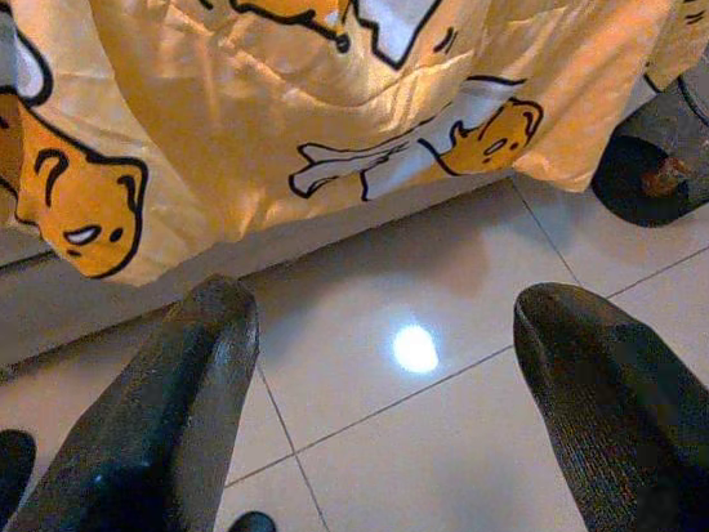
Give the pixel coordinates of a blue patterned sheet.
Blue patterned sheet not found.

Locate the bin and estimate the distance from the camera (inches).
<677, 146>, 36 inches

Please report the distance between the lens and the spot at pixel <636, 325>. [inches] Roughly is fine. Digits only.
3

